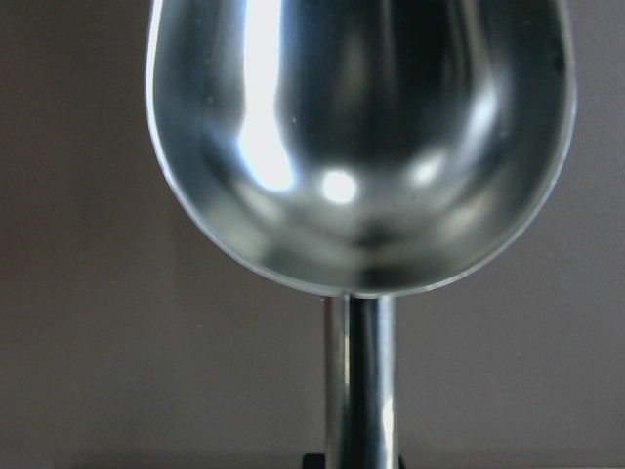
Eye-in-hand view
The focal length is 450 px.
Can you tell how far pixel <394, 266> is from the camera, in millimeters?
121 mm
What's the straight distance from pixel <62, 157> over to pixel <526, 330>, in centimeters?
22.1 cm
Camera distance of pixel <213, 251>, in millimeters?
200 mm
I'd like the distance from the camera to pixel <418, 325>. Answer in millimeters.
211 mm
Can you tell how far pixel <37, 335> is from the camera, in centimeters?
20.5 cm
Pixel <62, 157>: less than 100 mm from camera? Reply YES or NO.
NO
